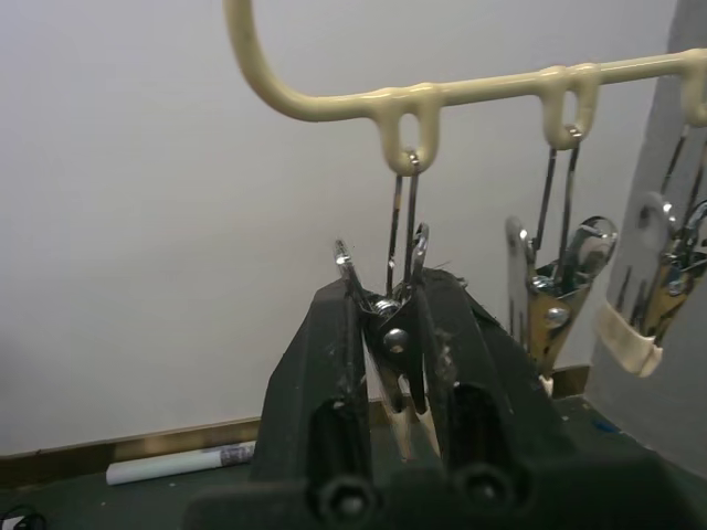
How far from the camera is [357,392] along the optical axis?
0.067 metres

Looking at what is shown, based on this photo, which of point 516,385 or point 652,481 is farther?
point 516,385

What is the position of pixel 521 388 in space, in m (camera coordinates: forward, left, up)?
(0.065, -0.025, -0.019)

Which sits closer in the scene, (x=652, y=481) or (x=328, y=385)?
(x=652, y=481)

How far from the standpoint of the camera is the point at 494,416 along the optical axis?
0.201 feet

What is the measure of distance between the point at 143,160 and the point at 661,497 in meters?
0.671

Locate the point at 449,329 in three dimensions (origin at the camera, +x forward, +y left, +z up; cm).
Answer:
(7.4, -1.6, -1.1)

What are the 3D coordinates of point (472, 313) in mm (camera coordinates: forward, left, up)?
(79, -22, -9)

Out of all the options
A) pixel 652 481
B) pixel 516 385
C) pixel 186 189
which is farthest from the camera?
pixel 186 189

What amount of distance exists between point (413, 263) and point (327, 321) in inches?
1.01

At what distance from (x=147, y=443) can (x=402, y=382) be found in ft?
2.778

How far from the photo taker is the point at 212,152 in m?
0.613

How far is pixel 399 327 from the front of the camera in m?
0.095

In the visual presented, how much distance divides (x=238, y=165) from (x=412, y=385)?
579 millimetres

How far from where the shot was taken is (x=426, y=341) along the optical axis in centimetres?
7.5

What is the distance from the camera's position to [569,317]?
0.115m

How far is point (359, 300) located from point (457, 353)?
0.092 ft

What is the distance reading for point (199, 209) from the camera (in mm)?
645

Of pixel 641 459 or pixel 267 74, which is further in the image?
pixel 267 74

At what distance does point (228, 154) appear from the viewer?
616mm

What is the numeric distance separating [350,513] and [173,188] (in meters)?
0.649

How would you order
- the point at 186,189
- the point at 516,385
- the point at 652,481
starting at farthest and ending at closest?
the point at 186,189
the point at 516,385
the point at 652,481

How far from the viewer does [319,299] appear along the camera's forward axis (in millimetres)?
89
